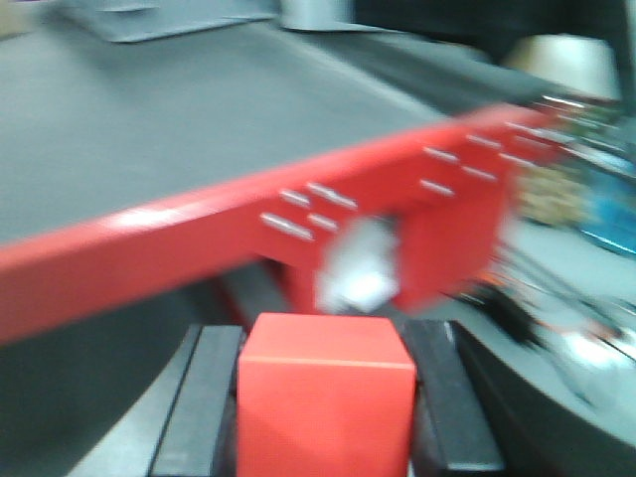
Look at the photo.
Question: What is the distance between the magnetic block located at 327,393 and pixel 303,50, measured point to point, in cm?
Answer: 83.4 centimeters

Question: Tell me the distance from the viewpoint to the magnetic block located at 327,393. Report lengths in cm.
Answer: 9.1 centimeters

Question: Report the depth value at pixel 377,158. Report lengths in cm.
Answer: 70.6 centimeters

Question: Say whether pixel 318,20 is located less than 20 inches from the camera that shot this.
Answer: No

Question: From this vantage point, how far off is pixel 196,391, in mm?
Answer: 85 millimeters

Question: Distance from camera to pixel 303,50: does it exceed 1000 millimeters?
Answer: No

